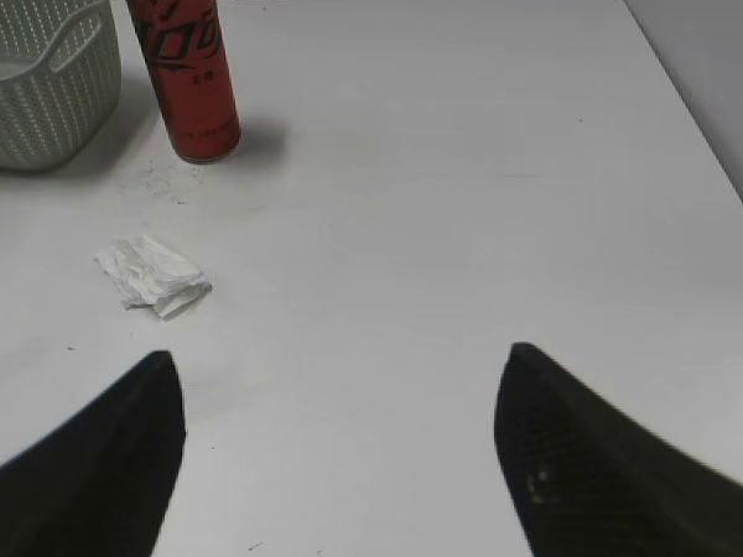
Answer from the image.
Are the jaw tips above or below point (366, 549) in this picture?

In the picture, the jaw tips are above point (366, 549).

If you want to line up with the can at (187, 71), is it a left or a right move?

My answer: left.

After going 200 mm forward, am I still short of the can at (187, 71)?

yes

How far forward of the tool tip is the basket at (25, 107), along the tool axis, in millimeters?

312 mm along the approach axis.

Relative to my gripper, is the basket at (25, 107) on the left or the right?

I'm going with left.

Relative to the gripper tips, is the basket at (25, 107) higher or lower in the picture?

In the picture, the basket at (25, 107) appears higher than the gripper tips.

